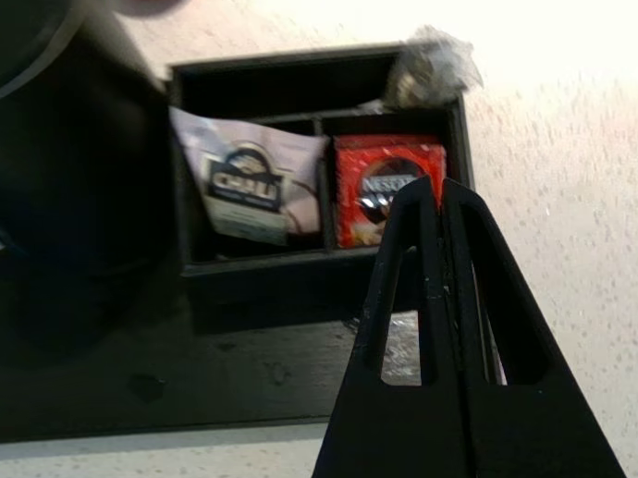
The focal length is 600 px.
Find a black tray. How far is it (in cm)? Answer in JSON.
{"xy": [70, 390], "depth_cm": 36.2}
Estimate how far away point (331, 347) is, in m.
0.372
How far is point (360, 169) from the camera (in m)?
0.356
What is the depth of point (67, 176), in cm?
28.9
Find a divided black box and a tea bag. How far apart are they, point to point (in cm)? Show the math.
Divided black box: pixel (320, 158), depth ≈ 33.4 cm
Tea bag: pixel (431, 65), depth ≈ 33.5 cm
Offset in the image plane ≈ 8.1 cm
Depth offset = 33.5 − 33.4 = 0.1 cm
Total distance = √(offset in the image plane² + depth offset²) = √(8.1² + 0.1²) = 8.1 cm
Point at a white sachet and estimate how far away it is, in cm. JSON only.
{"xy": [251, 186], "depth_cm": 33.5}
